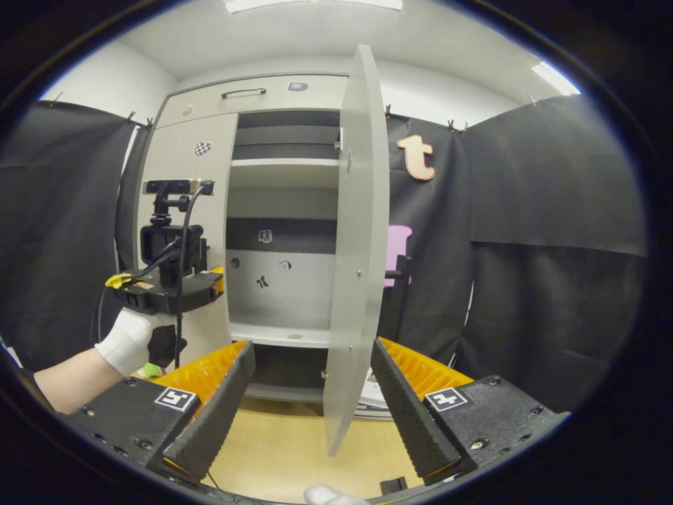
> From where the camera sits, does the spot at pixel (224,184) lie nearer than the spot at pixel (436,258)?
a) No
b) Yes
b) Yes
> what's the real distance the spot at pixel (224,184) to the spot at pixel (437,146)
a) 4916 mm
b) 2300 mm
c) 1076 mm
c) 1076 mm
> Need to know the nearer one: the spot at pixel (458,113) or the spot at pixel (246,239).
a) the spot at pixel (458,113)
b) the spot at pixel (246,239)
b) the spot at pixel (246,239)
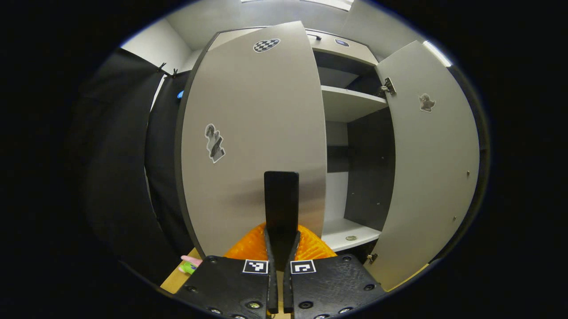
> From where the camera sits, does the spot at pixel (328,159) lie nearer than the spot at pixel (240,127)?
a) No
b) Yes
a) No
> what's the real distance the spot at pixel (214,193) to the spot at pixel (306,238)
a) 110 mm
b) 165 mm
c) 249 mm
b) 165 mm
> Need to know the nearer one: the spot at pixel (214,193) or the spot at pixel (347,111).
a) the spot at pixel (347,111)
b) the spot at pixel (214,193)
b) the spot at pixel (214,193)
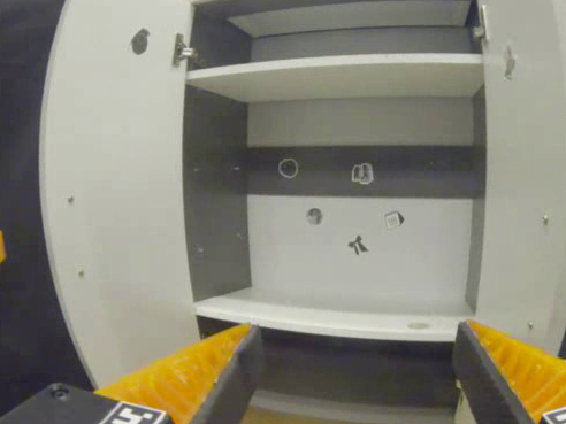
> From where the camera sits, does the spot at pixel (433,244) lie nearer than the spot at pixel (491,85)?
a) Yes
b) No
b) No
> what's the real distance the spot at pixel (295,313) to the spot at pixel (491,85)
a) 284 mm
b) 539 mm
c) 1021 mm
b) 539 mm
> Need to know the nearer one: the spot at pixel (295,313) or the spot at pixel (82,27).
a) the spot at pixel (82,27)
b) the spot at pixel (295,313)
a) the spot at pixel (82,27)
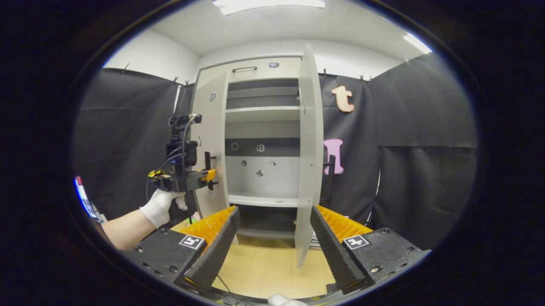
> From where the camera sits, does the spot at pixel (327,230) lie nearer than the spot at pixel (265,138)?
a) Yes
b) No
a) Yes
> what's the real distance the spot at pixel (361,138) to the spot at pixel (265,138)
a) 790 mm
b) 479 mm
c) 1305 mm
a) 790 mm
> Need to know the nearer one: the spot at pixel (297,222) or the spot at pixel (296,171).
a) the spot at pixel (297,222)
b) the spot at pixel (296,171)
a) the spot at pixel (297,222)
